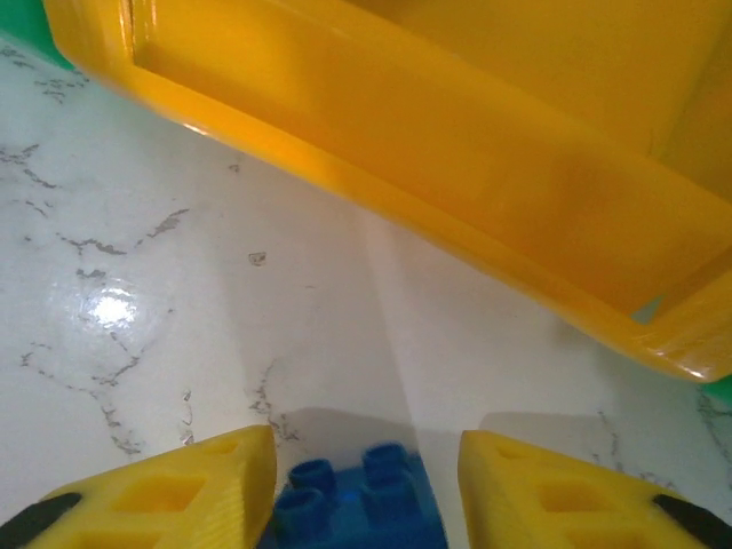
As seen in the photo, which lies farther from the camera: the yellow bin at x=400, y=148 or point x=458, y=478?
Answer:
point x=458, y=478
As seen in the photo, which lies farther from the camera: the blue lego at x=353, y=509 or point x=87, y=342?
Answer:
point x=87, y=342
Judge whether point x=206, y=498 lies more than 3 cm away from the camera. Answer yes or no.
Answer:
Yes
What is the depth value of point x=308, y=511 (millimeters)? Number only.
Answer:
76
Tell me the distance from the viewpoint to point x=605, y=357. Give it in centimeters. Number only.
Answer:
10.2
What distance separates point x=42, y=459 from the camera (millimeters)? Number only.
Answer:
103
